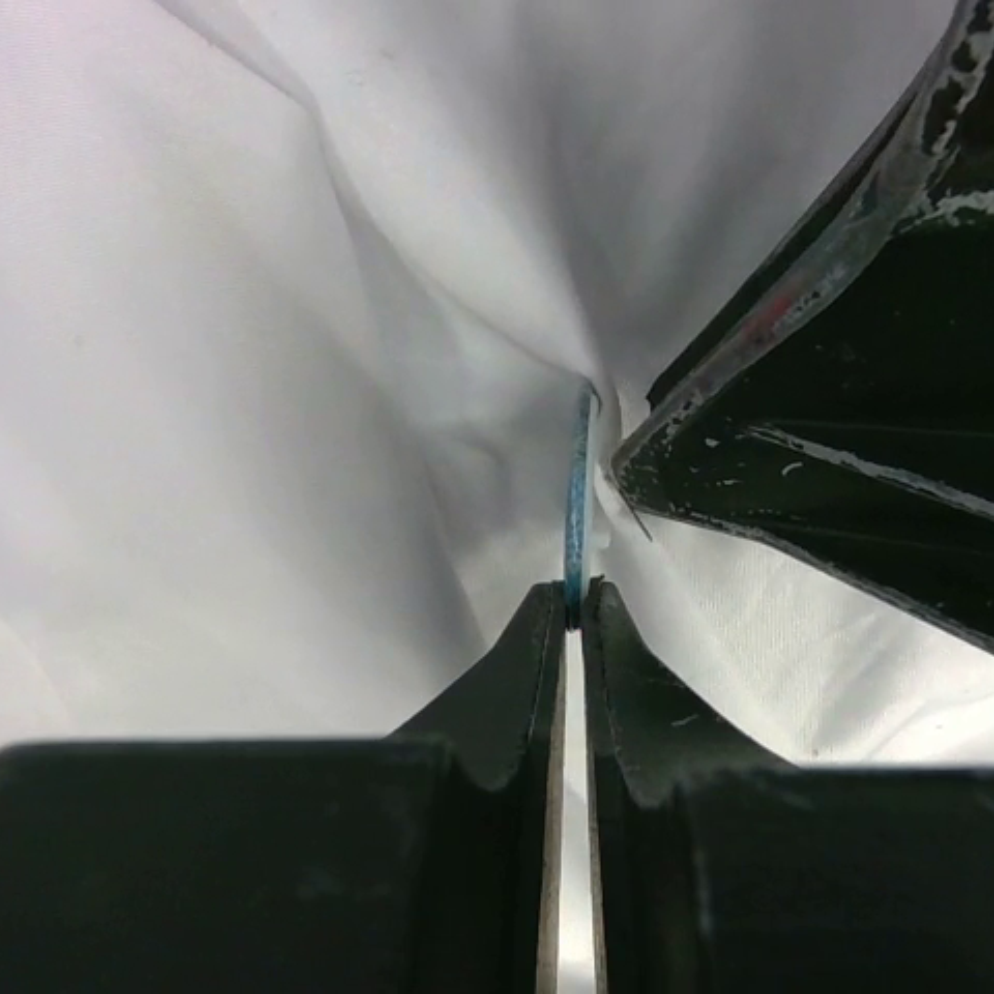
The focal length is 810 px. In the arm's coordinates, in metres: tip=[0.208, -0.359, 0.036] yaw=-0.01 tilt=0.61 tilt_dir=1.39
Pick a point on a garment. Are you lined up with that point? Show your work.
Garment: at (266, 280)
Going straight down, the gripper lands at: (566, 572)
Gap right in the picture ≈ -0.050 m
Gap up in the picture ≈ 0.059 m
Picture right, in the arm's axes = (cos(yaw), sin(yaw)) = (cos(-0.01), sin(-0.01)) = (1.000, -0.010)
Picture up, in the arm's axes = (-sin(yaw), cos(yaw)) = (0.010, 1.000)
Move = gap right · picture right + gap up · picture up = -0.050 · (1.000, -0.010) + 0.059 · (0.010, 1.000) = (-0.049, 0.059) m
New position = tip + move = (0.208, -0.359) + (-0.049, 0.059) = (0.159, -0.300) m
Length of the move = √((-0.049)² + 0.059²) = 0.077 m
Lined up (within 0.02 m)? 0.077 ≥ 0.02, so no
